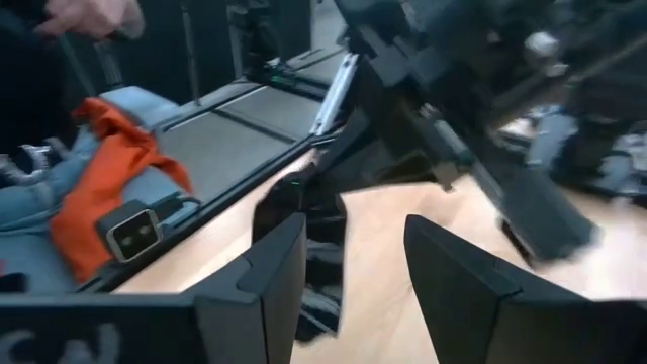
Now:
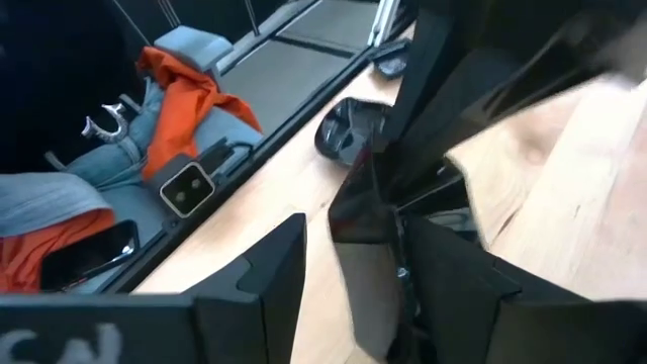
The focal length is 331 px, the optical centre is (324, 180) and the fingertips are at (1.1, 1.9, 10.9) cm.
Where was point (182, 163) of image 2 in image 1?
[137, 208]
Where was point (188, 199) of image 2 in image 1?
[134, 244]
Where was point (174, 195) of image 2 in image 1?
[121, 238]
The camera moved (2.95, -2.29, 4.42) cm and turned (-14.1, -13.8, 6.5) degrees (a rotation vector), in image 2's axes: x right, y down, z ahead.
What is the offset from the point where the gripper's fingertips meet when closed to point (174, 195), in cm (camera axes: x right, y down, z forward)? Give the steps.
In image 1: (121, 238)
Lens distortion: small
Corrected for the turn = (121, 238) rotated by (14.1, 13.8, -6.5) degrees = (223, 170)
Disparity in x = 223 - 174 = 49 px
Pixels from centre = 223 - 324 = -101 px
Depth = (focal length * move right - pixels from centre * move ahead) / disparity = (331 * 2.95 - (-101) * 4.42) / 49 = (976.45 - (-446.42)) / 49 = 1422.87 / 49 = 29.0 cm
Right of the camera = (x - centre x) * depth / focal length = (174 - 324) * 29.0 / 331 = -13.1 cm
Down from the camera = (y - centre y) * depth / focal length = (195 - 180) * 29.0 / 331 = 1.3 cm
From the fingertips = (right, down, depth) - fingertips = (-13.1, 1.3, 29.0) - (1.1, 1.9, 10.9) = (-14.2, -0.6, 18.1) cm
Would closing now pinch that exact spot? no
